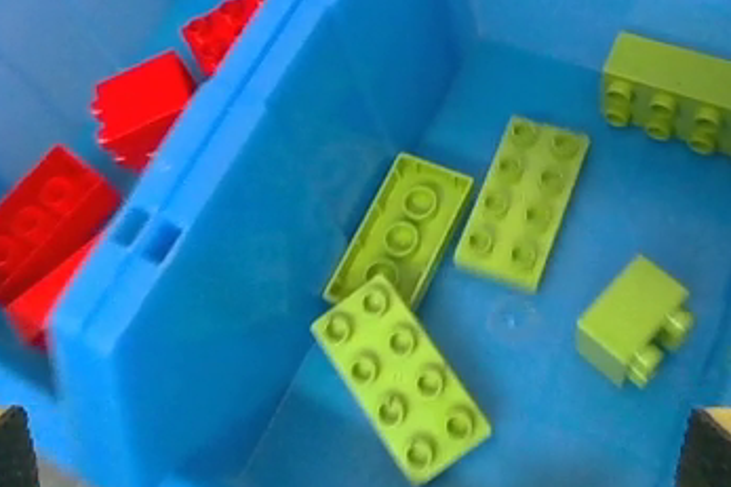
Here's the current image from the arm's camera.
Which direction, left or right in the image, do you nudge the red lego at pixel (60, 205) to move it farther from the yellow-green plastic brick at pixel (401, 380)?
left
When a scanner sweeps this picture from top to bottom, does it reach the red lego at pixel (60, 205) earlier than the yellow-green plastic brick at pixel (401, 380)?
yes
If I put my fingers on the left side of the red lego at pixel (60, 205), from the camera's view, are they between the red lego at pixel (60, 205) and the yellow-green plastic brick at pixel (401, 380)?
no
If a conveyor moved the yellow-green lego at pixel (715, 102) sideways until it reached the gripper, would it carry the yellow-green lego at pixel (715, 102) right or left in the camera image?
left
